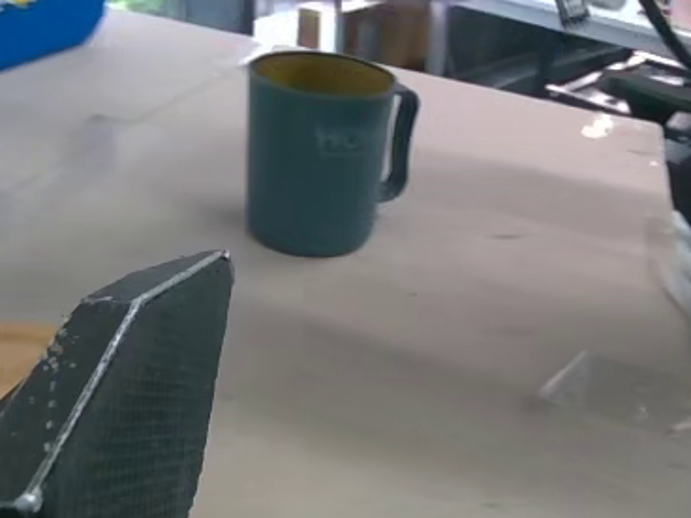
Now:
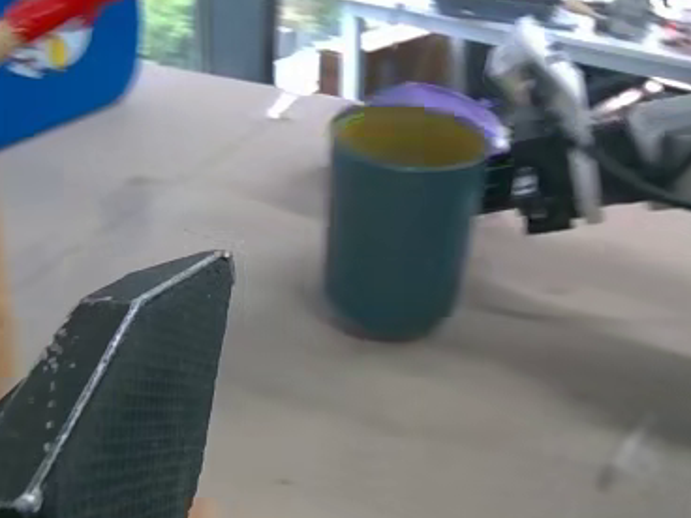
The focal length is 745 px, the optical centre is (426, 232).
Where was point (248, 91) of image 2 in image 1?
[216, 38]
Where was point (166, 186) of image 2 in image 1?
[125, 125]
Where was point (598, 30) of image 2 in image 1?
out of view
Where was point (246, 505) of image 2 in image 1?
hidden
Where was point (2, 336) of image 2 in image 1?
out of view
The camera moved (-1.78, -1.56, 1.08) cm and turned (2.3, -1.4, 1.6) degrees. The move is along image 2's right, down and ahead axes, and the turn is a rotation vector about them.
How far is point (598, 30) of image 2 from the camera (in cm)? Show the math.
In image 1: out of view, so can't triangulate
Depth by eye ≈ 138.8 cm
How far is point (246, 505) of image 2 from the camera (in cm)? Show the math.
In image 1: hidden, so can't triangulate
Depth by eye ≈ 25.7 cm
